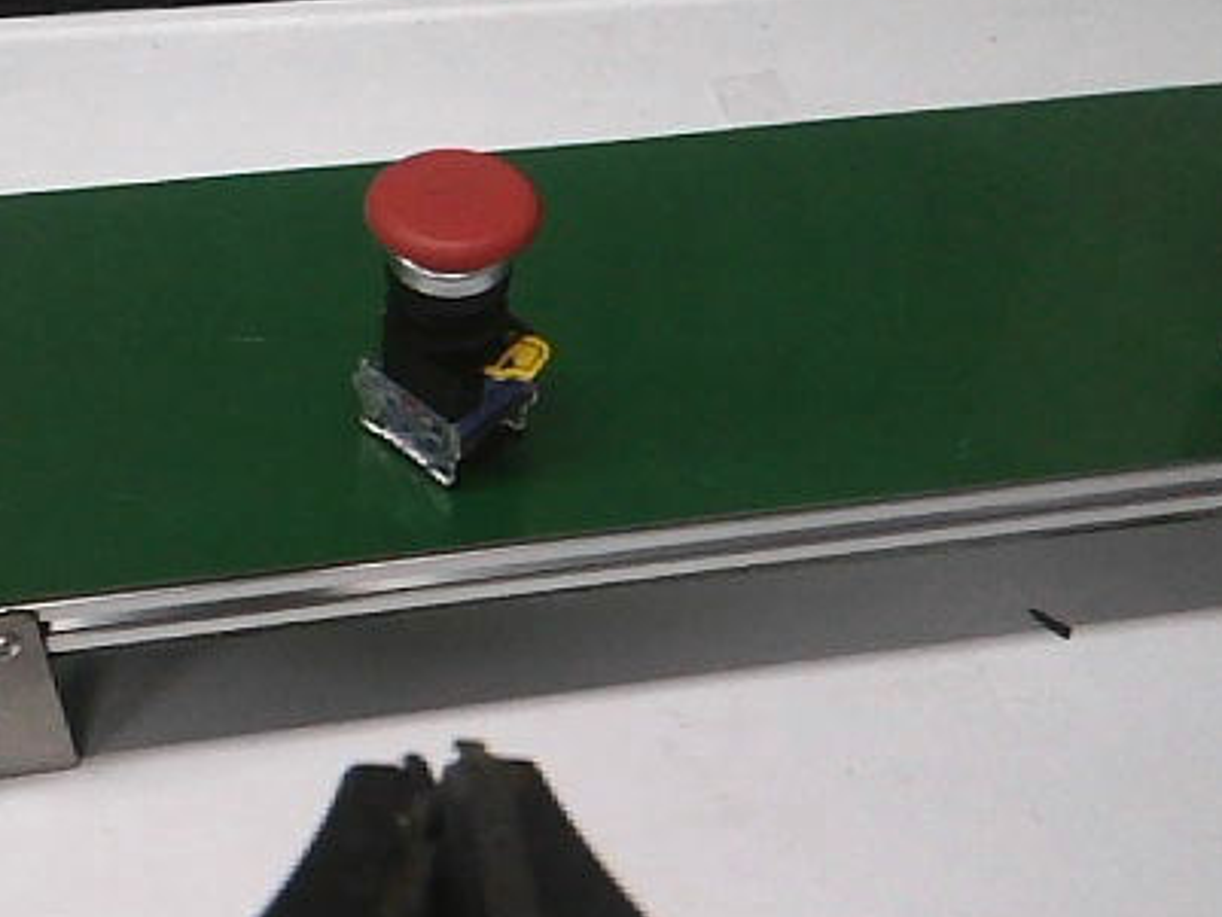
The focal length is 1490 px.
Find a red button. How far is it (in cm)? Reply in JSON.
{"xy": [452, 211], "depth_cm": 33.0}
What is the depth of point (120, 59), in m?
0.597
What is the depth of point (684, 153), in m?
0.457
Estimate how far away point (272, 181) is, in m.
0.446
